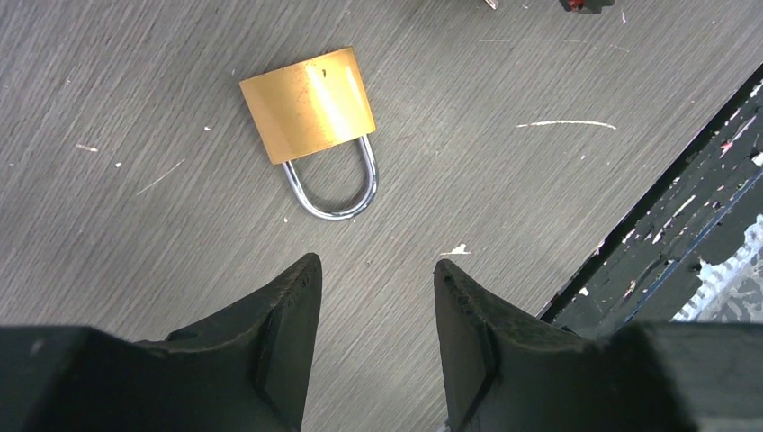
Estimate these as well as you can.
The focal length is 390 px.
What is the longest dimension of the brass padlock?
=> about 3.8in
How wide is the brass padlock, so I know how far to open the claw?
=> about 2.6in
